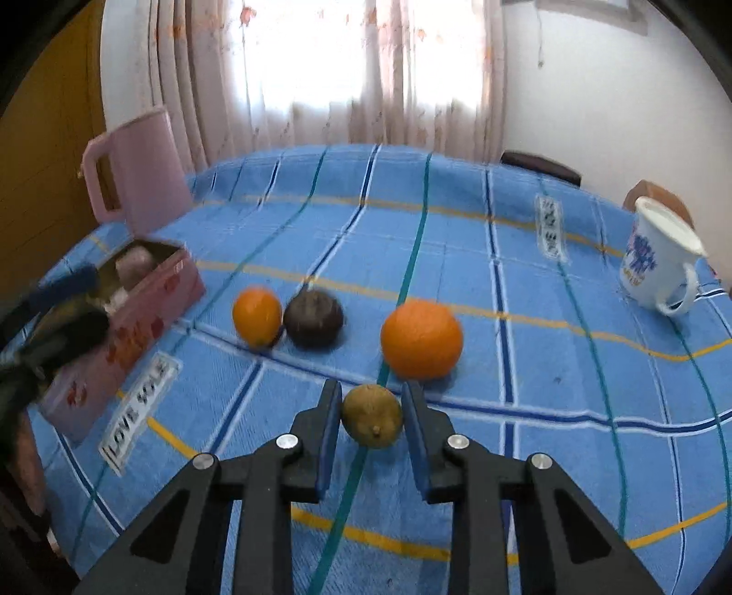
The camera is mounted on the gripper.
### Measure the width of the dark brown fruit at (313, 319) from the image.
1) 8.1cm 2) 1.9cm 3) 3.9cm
3

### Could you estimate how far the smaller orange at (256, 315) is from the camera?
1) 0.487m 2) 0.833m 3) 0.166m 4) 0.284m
3

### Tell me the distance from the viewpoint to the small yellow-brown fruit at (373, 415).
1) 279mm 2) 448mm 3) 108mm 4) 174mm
3

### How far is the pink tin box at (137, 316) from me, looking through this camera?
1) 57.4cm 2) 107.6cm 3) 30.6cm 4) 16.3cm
4

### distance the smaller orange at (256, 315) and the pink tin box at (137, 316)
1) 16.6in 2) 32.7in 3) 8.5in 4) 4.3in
4

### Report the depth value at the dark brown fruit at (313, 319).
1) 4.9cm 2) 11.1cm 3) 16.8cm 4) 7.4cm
3

